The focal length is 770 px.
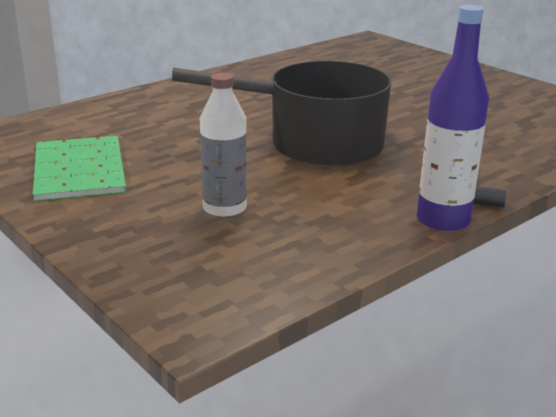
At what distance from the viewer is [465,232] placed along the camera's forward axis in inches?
42.44

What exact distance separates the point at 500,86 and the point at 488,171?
1.425ft

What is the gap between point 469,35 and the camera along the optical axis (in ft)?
3.202

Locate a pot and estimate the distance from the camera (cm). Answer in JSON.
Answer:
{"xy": [319, 118], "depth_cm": 123.0}

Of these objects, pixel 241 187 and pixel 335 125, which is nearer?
pixel 241 187

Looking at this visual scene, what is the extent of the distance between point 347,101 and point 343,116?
0.025 metres

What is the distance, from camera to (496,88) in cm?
161.3

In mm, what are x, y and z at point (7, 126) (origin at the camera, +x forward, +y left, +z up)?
(1397, 496, 151)

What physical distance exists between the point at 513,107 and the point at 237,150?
69.1 centimetres

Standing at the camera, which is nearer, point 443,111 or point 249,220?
point 443,111

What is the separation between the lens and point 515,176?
1.240 metres

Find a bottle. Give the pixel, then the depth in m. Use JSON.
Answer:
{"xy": [455, 131], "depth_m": 1.013}

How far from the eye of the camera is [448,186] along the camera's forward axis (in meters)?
1.051

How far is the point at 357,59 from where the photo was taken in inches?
70.01

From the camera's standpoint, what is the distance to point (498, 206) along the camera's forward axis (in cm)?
114.2

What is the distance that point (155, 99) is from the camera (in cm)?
152.8

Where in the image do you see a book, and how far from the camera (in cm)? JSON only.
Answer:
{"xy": [78, 168], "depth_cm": 121.8}

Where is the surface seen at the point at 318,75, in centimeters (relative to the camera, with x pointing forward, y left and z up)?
(139.5, -7.4, 24.0)

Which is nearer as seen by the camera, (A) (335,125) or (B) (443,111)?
(B) (443,111)

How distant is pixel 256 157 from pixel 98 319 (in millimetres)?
468
